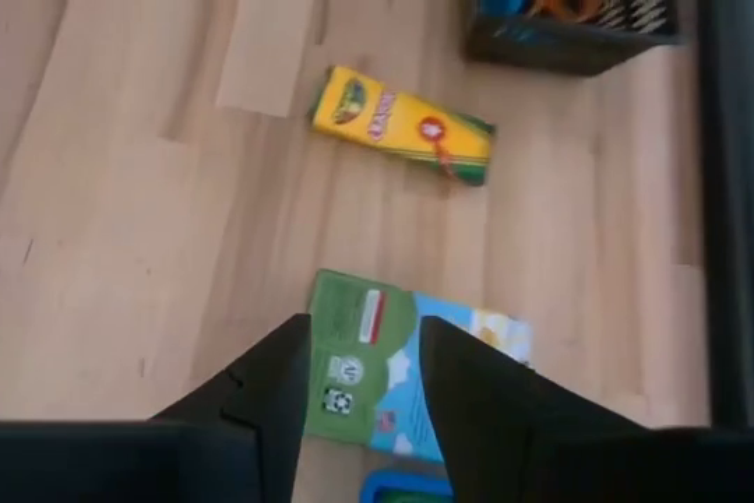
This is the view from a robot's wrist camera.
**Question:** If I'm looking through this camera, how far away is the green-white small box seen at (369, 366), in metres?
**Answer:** 0.201 metres

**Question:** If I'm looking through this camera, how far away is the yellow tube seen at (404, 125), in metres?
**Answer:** 0.244 metres

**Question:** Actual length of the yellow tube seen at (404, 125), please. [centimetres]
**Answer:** 9.7 centimetres

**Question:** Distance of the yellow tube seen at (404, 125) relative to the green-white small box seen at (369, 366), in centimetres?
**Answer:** 13.0 centimetres

